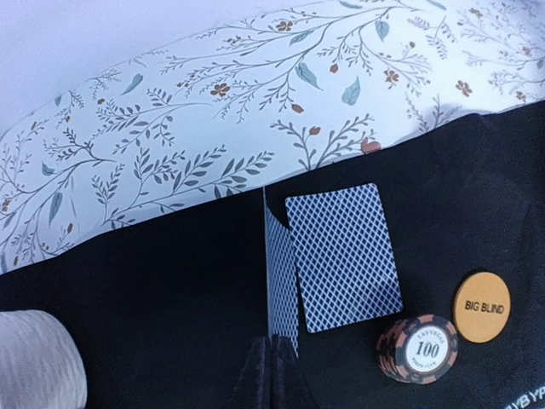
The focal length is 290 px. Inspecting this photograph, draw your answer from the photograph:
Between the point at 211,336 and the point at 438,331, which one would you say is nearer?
the point at 438,331

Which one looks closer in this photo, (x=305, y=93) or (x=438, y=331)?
(x=438, y=331)

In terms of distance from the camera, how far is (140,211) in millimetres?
200

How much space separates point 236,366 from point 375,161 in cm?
16.3

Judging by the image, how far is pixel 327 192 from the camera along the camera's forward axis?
0.184 m

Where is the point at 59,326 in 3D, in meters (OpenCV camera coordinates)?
(-0.163, 0.098, 0.170)

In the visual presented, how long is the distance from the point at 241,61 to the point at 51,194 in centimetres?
21.1

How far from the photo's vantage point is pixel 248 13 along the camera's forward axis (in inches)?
9.58

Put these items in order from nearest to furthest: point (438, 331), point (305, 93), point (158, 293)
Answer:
point (438, 331), point (158, 293), point (305, 93)

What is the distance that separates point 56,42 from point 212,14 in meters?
0.155

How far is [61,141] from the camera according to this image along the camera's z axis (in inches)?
9.12

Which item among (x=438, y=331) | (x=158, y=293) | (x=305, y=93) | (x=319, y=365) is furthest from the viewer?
(x=305, y=93)

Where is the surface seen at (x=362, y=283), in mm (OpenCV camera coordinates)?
(56, 50, 167)

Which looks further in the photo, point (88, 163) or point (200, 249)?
point (88, 163)

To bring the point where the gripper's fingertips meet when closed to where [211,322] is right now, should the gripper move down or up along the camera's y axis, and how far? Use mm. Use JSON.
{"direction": "down", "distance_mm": 25}

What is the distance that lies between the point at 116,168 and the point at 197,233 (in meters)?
0.096

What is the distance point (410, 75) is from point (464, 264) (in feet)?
0.516

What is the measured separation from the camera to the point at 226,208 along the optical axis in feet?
0.616

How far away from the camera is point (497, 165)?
0.178 metres

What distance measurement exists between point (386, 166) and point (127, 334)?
8.46 inches

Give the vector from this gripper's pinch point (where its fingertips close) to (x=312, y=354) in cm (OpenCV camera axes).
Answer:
(2.6, 4.1, 6.5)

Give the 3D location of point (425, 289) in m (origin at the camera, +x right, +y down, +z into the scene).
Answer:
(0.099, 0.056, 0.162)

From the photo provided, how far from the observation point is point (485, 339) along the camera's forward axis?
0.473ft

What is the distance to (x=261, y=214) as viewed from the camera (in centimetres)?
18.6

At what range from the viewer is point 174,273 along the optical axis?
181 mm

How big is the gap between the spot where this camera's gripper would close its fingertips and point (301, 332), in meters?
0.077

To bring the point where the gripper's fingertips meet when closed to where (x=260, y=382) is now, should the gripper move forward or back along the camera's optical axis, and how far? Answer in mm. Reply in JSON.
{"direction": "back", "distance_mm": 29}
